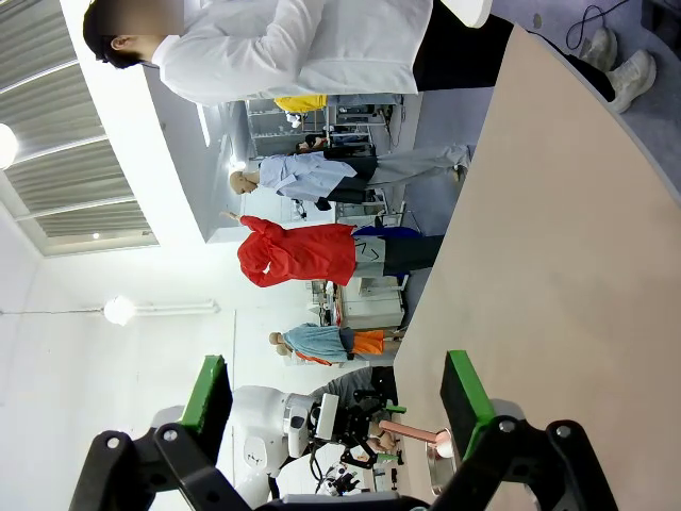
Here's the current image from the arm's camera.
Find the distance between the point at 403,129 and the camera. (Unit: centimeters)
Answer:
Roughly 379.0 cm.
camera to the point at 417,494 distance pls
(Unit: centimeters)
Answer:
The point at 417,494 sits about 97.5 cm away.
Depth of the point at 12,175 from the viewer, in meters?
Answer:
Its depth is about 3.212 m.
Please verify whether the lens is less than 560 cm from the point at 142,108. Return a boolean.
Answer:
True
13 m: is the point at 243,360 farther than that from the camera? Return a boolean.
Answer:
False
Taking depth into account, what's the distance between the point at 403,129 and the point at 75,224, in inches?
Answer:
~161.3 in
